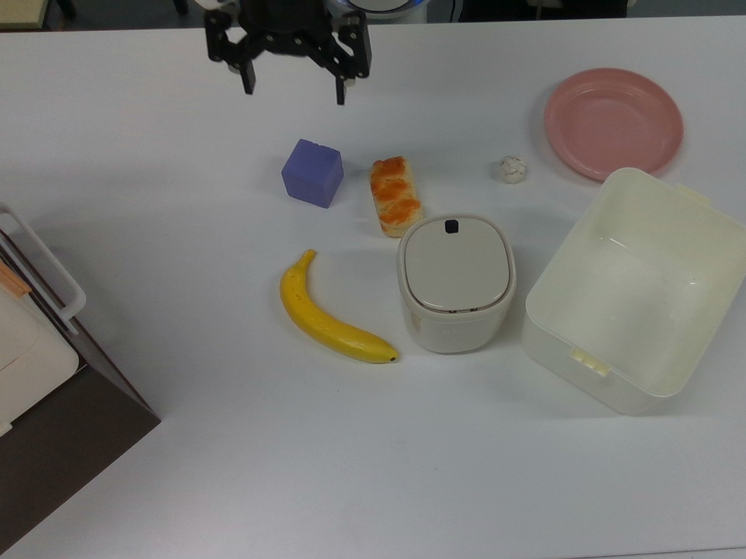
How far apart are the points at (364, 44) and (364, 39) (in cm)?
0.4
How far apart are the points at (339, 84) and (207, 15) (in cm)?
13.3
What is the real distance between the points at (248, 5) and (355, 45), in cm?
10.0
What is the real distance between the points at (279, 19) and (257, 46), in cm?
6.3
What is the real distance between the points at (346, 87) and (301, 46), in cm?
7.3
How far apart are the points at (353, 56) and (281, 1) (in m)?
0.095
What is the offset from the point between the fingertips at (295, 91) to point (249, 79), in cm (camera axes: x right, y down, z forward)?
-4.3, -0.7, -1.8
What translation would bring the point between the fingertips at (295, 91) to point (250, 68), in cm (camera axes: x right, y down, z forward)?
-4.1, -1.8, -1.8
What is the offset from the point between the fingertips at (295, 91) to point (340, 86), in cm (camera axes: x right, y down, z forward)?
5.0, 0.3, -2.8
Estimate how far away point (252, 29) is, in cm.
62.3
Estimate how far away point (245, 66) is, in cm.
67.2
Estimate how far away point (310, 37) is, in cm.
62.6
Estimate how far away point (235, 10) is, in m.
0.617
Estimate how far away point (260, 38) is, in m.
0.621
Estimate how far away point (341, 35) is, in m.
0.630
